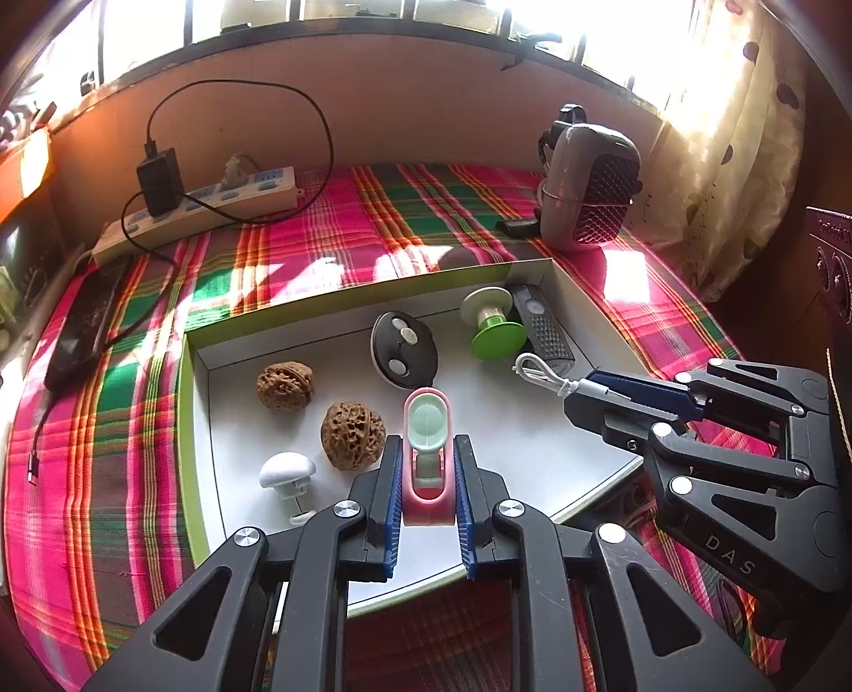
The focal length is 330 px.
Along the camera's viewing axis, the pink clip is 4 inches out.
